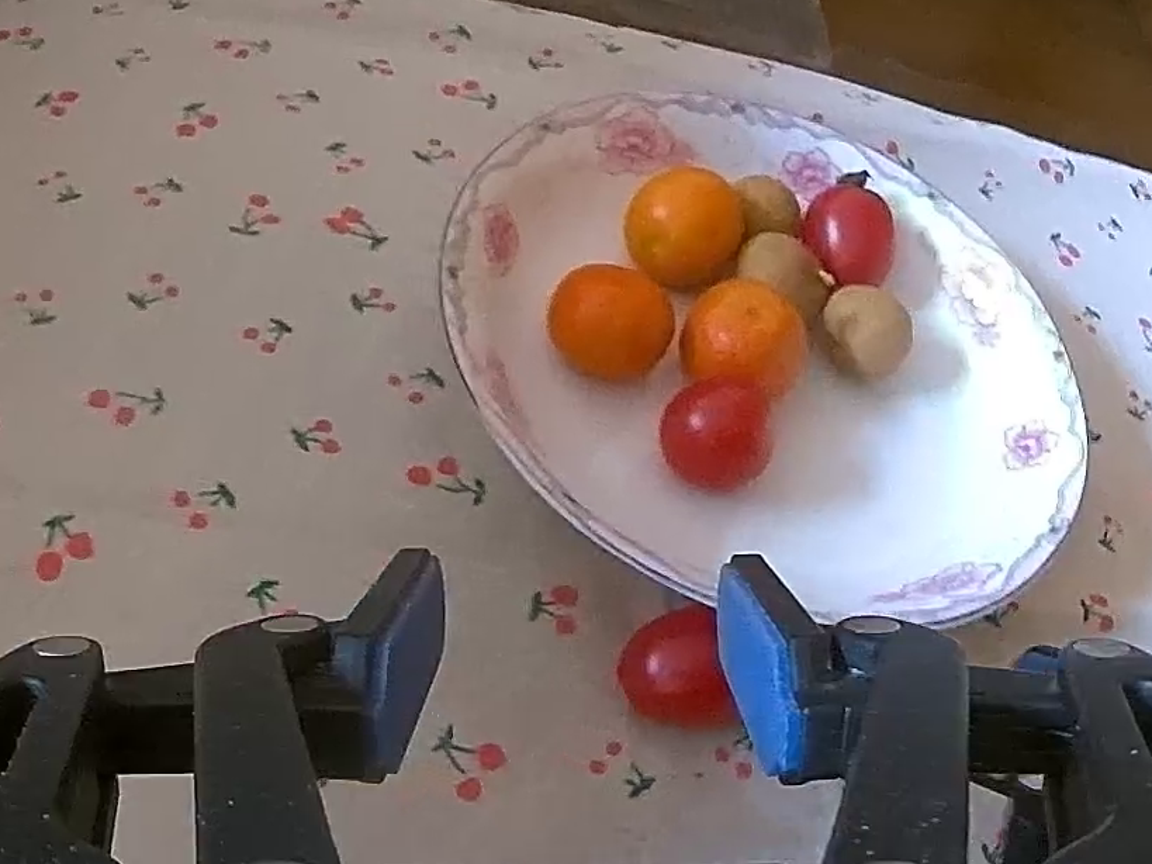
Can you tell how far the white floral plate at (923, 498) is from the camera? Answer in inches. ~11.1 in
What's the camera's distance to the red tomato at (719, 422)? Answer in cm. ~25.5 cm
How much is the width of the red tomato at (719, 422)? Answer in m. ~0.027 m
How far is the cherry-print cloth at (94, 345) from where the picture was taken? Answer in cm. ~25.1 cm
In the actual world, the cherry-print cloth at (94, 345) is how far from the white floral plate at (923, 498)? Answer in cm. ~22.7 cm
